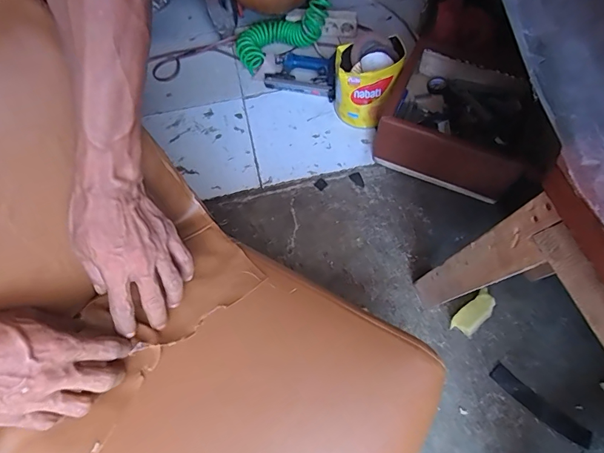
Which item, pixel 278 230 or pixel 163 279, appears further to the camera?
pixel 278 230

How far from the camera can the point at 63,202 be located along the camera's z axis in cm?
39.8

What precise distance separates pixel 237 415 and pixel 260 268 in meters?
0.17

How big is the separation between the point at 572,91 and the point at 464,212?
55.9 cm

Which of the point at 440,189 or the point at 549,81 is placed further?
the point at 440,189

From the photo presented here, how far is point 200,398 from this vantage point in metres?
0.41

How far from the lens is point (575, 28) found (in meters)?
0.30

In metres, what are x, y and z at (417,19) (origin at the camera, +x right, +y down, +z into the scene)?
(0.305, -0.547, 1.040)

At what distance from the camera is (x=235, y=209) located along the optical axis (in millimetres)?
901

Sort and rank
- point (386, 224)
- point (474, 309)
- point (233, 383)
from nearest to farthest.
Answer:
point (233, 383) < point (474, 309) < point (386, 224)

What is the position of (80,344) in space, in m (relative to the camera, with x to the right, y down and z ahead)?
(-0.201, 0.108, 0.379)

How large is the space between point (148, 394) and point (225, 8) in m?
0.99

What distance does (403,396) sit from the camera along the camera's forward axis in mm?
414

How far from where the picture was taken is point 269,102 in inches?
39.76

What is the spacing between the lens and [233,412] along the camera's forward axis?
40.8cm

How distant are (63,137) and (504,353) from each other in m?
0.70

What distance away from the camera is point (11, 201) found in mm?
363

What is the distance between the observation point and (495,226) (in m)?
0.42

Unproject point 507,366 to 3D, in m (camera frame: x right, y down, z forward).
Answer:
(0.346, 0.236, 0.654)

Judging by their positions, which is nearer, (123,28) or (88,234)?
(123,28)

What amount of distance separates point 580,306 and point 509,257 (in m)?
0.09

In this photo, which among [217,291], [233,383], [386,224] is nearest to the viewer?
[233,383]

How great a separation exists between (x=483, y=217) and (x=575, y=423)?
0.39 meters
